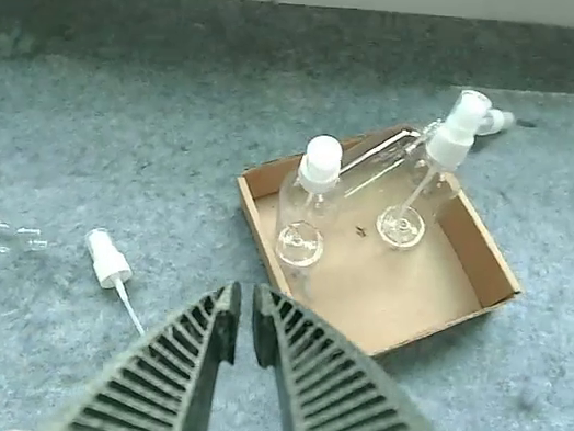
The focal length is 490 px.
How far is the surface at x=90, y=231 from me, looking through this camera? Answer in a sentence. In camera coordinates, the surface at x=90, y=231 has a depth of 363 millimeters.
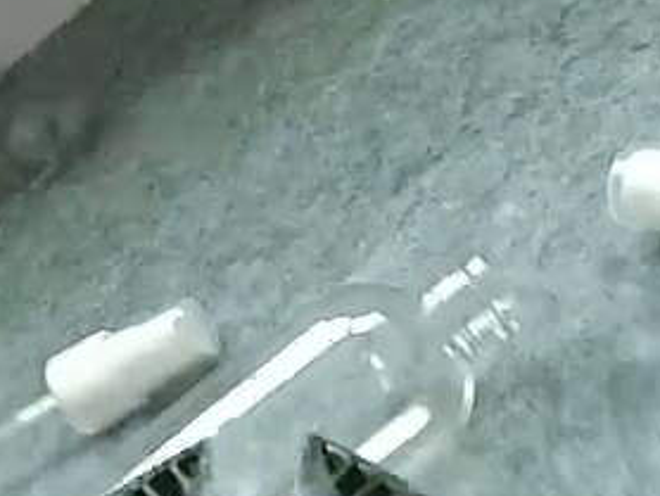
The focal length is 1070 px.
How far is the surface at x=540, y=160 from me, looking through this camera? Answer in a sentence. In camera coordinates, the surface at x=540, y=160 has a depth of 257 millimeters.
